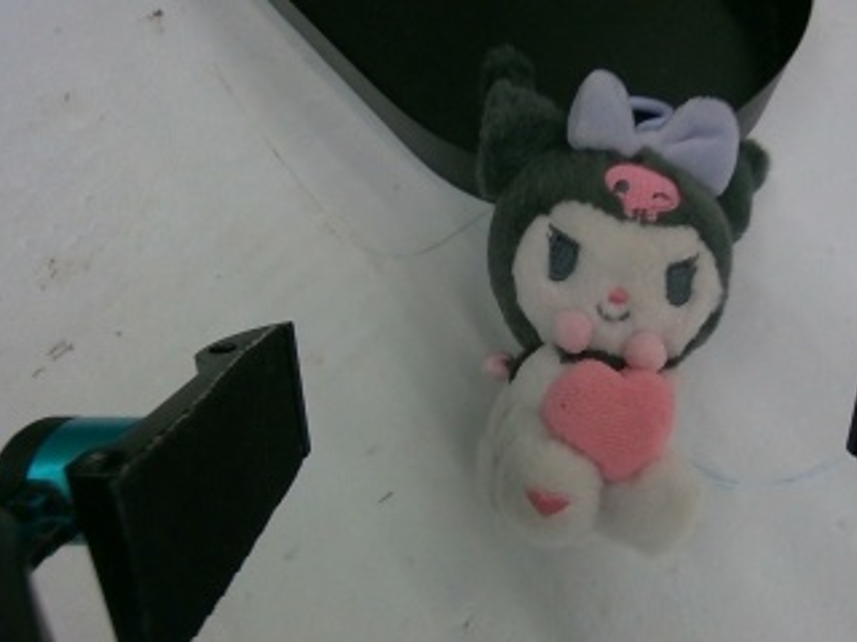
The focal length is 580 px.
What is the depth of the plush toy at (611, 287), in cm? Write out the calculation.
Actual span ≈ 10.8 cm
Endpoints: (592, 531), (627, 94)
Span in pixels = √((627 - 592)² + (531 - 94)²) = 438 px
Distance = focal length × actual span / span in pixels = 580 × 10.8 / 438 = 14.3 cm
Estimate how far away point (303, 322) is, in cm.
19.4
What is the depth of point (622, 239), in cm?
13.4
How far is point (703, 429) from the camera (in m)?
0.172
